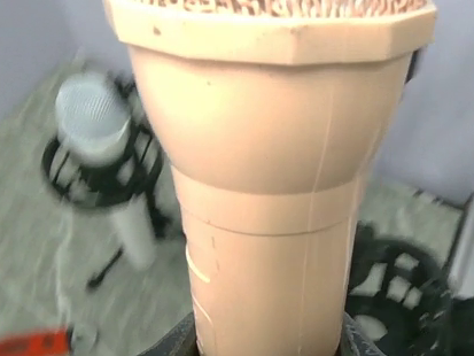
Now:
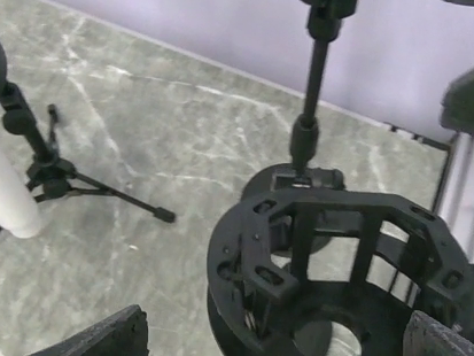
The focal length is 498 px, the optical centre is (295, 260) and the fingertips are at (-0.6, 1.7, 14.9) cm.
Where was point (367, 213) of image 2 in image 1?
[391, 245]
